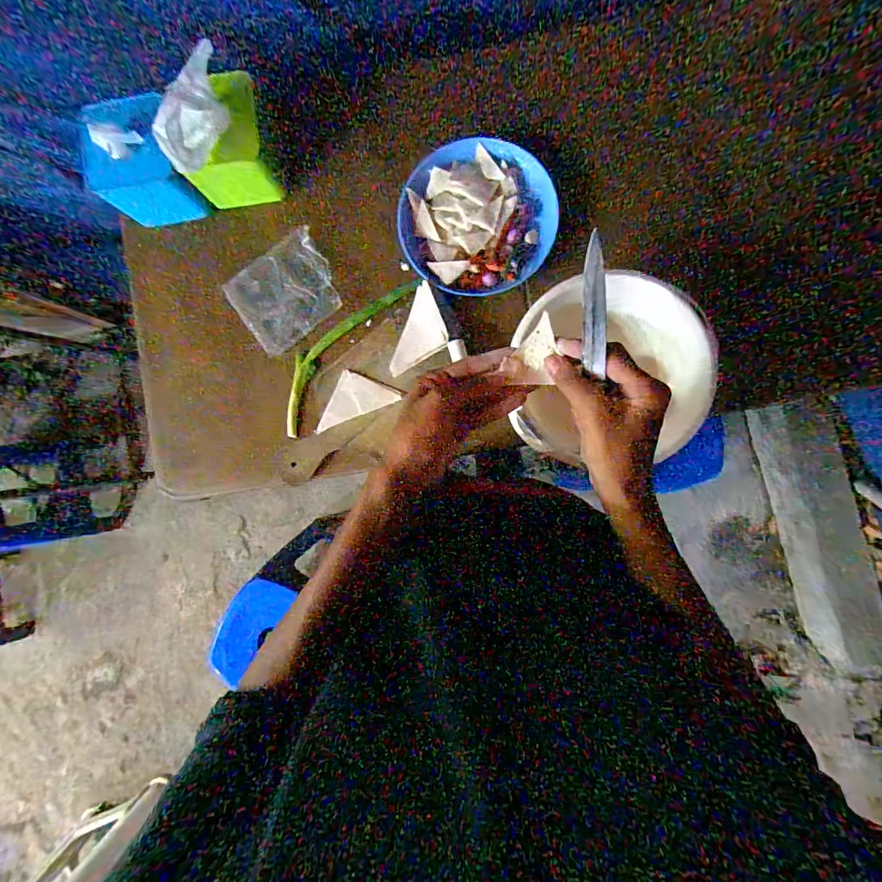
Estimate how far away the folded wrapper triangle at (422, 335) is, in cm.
60.6
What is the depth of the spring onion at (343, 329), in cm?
63.2
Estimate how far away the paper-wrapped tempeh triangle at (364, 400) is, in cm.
63.0
